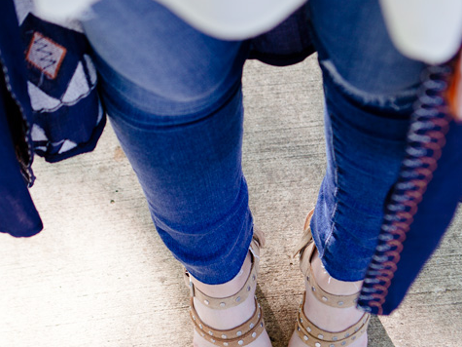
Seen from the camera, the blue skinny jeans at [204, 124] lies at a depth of 588 millimetres.
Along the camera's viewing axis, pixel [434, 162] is 496 millimetres out.
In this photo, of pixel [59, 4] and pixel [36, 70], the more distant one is pixel [36, 70].
